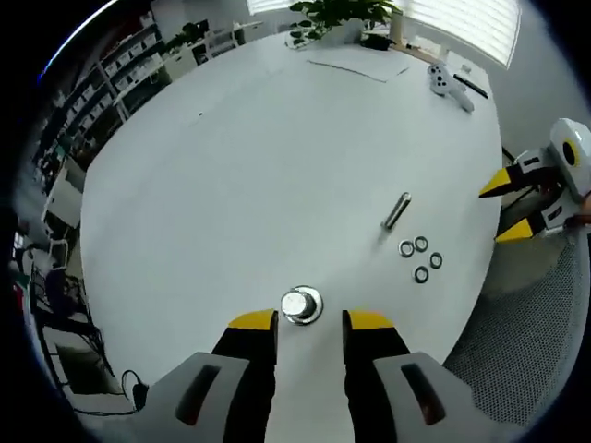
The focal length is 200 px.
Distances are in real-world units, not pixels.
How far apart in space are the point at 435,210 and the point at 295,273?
186mm

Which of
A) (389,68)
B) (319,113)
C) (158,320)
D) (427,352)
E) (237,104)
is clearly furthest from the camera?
(389,68)

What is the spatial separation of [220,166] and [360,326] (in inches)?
10.83

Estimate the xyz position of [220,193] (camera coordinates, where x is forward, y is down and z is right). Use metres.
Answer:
(0.243, -0.042, -0.117)

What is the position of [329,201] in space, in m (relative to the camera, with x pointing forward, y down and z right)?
(0.224, -0.026, 0.026)

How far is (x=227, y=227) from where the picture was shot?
0.725 ft

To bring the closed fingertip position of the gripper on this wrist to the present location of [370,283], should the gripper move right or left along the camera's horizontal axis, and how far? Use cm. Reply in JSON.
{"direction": "right", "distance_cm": 6.7}

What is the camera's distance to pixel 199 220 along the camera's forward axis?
0.751ft

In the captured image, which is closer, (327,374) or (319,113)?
(327,374)

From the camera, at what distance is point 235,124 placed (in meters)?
0.31

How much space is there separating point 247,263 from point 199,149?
230mm

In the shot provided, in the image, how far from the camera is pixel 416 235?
0.20 m

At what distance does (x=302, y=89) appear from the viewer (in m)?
0.34

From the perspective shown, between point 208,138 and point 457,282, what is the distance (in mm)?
438

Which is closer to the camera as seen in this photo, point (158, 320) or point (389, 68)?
point (158, 320)

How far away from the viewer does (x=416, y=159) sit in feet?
0.80

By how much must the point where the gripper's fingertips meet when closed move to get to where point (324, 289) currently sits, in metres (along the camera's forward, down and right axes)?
(0.060, 0.013, 0.020)

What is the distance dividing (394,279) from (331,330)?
0.08 meters

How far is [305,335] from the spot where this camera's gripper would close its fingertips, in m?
0.07

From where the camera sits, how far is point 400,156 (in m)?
0.25

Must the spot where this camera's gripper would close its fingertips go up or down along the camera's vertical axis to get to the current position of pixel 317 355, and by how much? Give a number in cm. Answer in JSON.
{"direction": "down", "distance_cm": 7.6}

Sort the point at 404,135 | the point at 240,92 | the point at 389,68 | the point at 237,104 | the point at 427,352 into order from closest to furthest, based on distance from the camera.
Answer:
1. the point at 427,352
2. the point at 404,135
3. the point at 237,104
4. the point at 240,92
5. the point at 389,68

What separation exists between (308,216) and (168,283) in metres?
0.20

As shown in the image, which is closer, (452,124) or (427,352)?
(427,352)

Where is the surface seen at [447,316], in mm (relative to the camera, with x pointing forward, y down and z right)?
(156, 101, 155)

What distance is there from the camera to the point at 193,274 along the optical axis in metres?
0.20

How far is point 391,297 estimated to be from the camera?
17.4 cm
